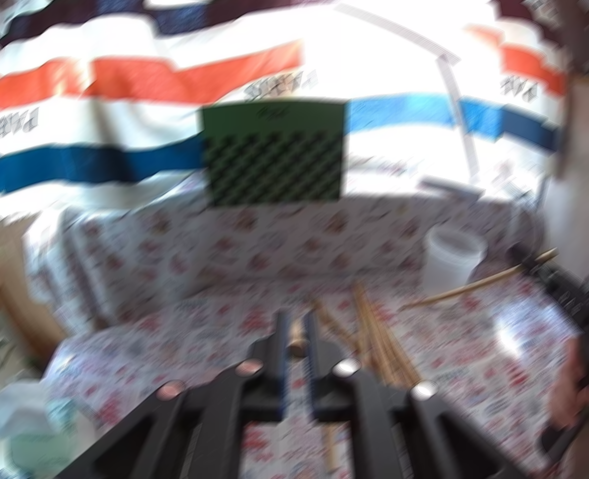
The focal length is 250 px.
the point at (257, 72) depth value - 12.9 in
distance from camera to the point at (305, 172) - 12.1 in
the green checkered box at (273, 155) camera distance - 11.4 in
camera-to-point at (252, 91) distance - 14.7 in
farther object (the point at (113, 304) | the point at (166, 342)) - the point at (113, 304)
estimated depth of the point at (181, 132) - 13.0 in
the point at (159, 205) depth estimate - 13.2 in
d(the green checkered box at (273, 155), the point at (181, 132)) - 6.4 in
